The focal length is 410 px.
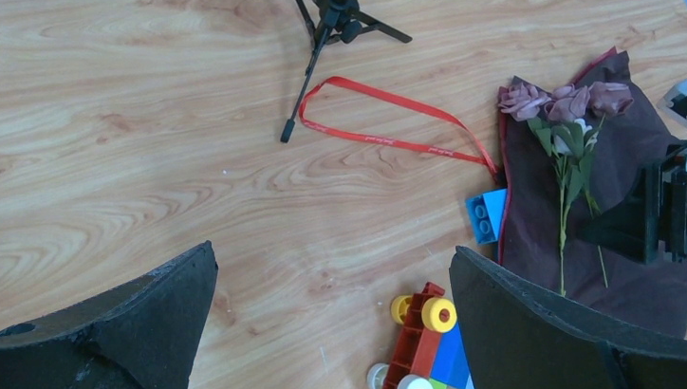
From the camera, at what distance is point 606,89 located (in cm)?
47.9

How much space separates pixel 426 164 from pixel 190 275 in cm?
33.9

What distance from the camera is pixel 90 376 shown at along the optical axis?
0.070 m

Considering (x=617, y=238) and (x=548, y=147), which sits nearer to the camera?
(x=617, y=238)

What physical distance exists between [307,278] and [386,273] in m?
0.076

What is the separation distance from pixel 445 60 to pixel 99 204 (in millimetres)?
379

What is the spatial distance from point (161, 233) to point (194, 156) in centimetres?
7.3

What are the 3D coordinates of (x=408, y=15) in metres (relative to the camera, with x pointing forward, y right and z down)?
(0.468, 0.073, -0.202)

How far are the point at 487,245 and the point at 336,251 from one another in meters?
0.162

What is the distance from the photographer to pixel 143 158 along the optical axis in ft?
1.127

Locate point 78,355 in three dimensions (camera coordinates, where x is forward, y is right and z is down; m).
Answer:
(0.067, -0.044, 0.027)

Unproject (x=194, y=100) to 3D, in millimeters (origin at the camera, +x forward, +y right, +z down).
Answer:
(369, -135, -85)

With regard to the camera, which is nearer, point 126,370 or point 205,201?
point 126,370

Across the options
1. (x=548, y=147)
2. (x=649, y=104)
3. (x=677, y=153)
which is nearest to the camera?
(x=677, y=153)

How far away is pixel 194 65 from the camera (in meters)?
0.377

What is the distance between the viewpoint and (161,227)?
335 millimetres

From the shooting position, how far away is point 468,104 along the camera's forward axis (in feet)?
1.520

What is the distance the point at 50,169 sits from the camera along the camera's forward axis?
12.59 inches

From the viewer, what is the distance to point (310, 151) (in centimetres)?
39.2

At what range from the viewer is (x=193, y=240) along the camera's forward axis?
13.39 inches

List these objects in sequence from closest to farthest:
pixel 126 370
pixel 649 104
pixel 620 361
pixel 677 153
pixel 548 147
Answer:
pixel 620 361
pixel 126 370
pixel 677 153
pixel 548 147
pixel 649 104

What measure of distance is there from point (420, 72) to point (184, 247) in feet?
0.995
